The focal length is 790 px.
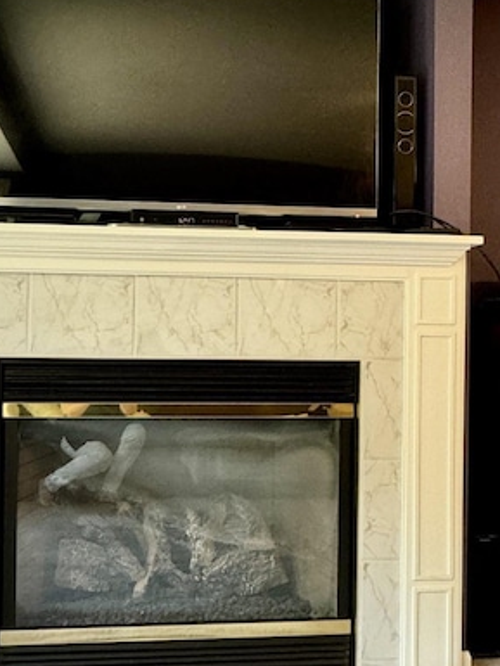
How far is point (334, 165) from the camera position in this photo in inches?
105

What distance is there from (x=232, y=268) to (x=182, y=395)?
416 millimetres

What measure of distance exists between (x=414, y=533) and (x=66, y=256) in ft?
4.47

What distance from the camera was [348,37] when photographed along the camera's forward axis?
2673 mm

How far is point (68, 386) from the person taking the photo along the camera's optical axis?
2.35 m

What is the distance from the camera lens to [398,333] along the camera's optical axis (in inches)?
98.1

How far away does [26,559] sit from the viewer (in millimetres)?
2388

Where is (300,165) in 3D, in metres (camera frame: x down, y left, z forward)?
(-0.56, -0.17, 2.65)

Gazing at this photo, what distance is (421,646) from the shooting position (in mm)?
2467

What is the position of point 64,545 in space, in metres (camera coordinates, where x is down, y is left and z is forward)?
(0.66, 0.57, 2.42)

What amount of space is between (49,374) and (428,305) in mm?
1185

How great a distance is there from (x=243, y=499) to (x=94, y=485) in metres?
0.47

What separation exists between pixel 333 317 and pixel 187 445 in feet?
2.00

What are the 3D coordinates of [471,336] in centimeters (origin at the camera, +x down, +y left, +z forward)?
(1, -86, 310)

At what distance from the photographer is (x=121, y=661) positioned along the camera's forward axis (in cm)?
237

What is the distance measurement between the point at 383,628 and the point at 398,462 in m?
0.52

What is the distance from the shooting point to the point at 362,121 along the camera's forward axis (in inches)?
105

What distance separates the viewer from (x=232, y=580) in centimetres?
249
